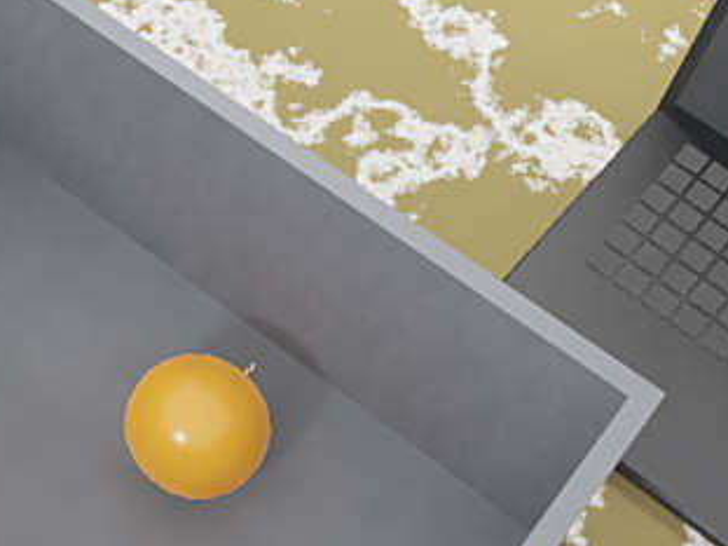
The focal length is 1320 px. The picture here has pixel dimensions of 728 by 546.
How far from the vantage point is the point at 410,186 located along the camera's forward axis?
0.77 metres

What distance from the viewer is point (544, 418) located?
1.903 ft

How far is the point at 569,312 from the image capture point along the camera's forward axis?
72.6 cm

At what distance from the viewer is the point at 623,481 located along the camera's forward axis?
2.270ft

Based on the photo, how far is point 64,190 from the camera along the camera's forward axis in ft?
2.44

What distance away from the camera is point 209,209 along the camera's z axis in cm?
64.5

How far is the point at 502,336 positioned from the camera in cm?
55.4

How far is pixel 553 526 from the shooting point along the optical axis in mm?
494

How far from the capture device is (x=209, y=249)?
0.68 meters
